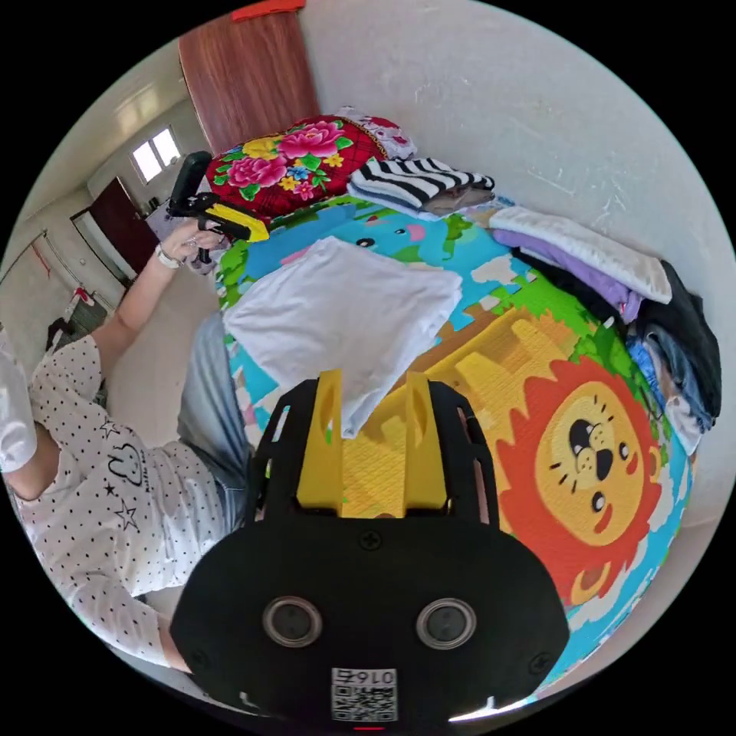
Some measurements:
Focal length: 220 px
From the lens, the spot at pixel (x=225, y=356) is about 0.587 m away.
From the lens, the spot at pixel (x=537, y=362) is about 0.329 m away.
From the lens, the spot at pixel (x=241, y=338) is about 0.430 m away.
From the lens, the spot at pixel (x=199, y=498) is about 0.401 m away.
